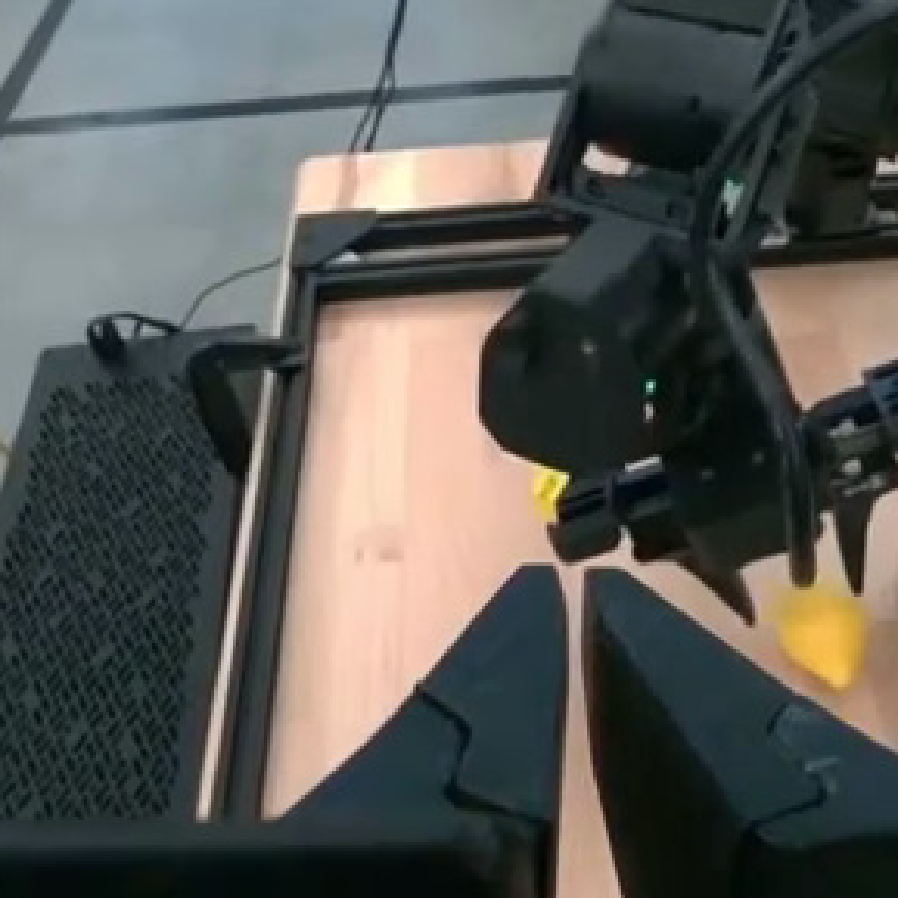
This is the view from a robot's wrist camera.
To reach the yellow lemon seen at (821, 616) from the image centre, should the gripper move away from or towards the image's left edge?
away from

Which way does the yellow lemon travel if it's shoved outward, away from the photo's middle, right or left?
right

